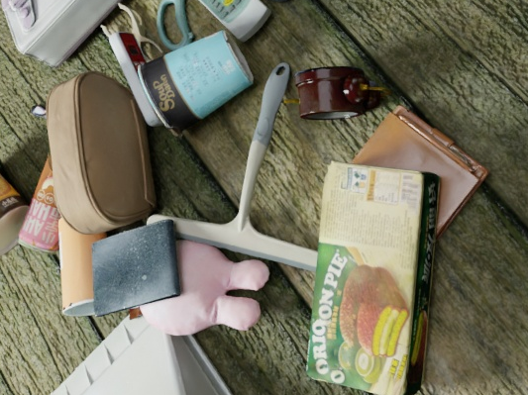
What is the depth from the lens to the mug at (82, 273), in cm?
118.4
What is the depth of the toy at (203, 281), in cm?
110.0
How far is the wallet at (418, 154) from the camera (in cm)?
103.2
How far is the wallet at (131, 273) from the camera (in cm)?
111.0
